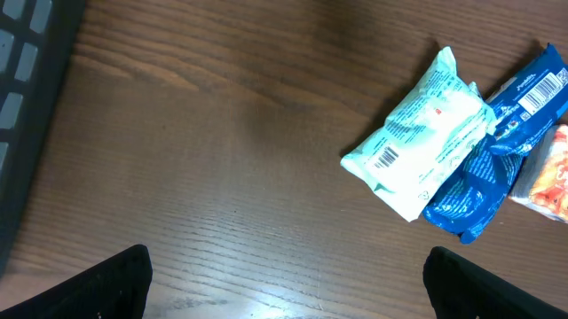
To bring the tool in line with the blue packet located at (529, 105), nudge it right.
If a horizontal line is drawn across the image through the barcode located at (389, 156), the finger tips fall below it.
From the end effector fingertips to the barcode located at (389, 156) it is 7 inches.
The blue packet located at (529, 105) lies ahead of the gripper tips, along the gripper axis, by 6 inches.
